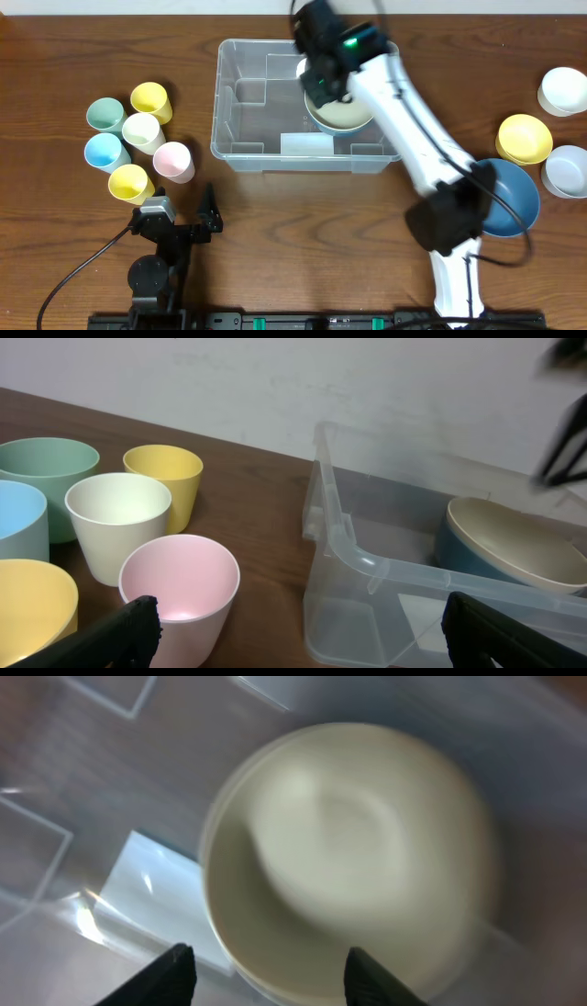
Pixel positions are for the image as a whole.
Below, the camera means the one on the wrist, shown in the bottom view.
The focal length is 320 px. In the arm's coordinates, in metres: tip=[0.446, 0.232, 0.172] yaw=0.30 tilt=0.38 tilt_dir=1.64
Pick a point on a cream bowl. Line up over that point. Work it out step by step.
Cream bowl: at (349, 855)
Where the gripper would land: (250, 895)
Error right in the picture ≈ 0.071 m
Error up in the picture ≈ 0.026 m
Picture right, in the arm's axes = (cos(yaw), sin(yaw)) = (cos(0.30), sin(0.30)) = (0.955, 0.296)
Picture up, in the arm's axes = (-sin(yaw), cos(yaw)) = (-0.296, 0.955)
Move = error right · picture right + error up · picture up = 0.071 · (0.955, 0.296) + 0.026 · (-0.296, 0.955) = (0.060, 0.046) m
Target = tip + move = (0.446, 0.232) + (0.060, 0.046) = (0.506, 0.278) m
Length of the move = √(0.060² + 0.046²) = 0.076 m
Lined up before moving (within 0.02 m)? 0.076 ≥ 0.02, so no
